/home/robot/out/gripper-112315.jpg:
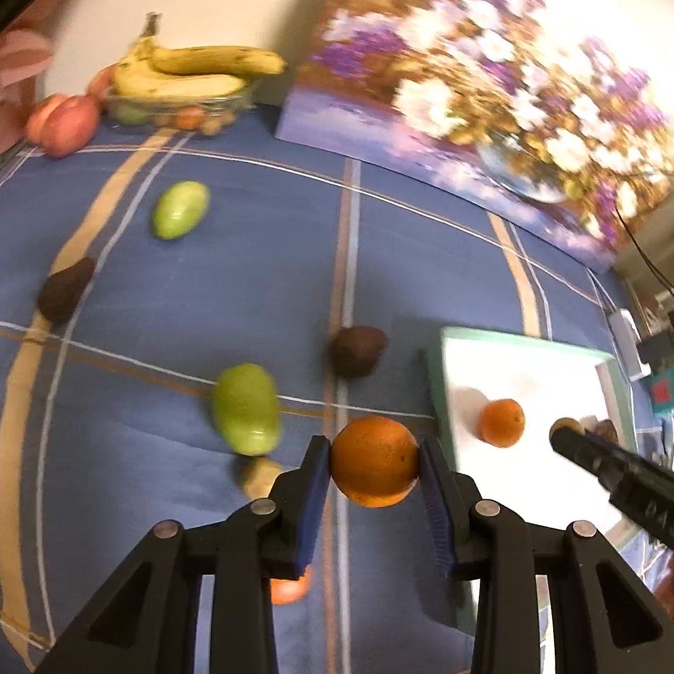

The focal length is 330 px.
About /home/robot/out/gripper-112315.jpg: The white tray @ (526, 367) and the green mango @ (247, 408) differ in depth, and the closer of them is the green mango.
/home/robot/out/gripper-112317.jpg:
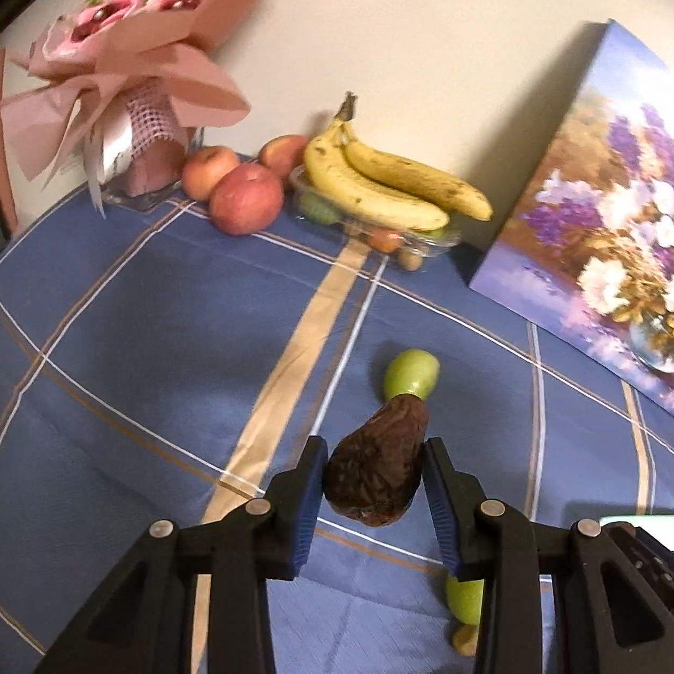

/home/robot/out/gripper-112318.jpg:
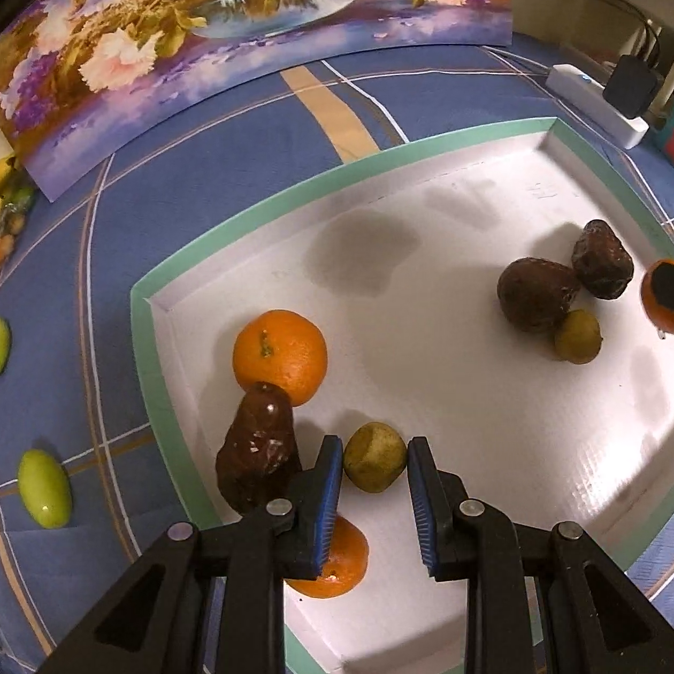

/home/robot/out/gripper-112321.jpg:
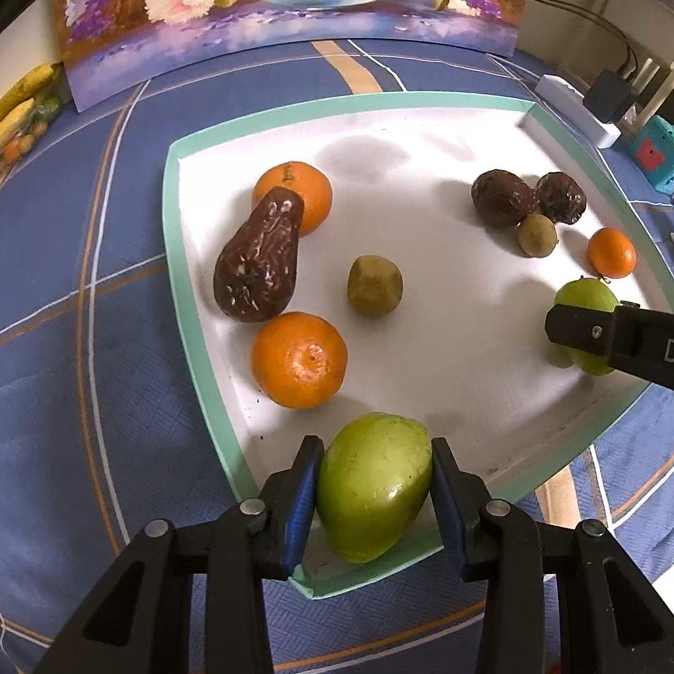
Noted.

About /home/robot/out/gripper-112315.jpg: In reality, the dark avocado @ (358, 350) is 39 mm wide.
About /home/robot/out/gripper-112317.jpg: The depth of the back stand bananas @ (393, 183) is 309 mm.
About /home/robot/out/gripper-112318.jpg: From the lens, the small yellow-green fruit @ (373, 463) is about 113 mm away.
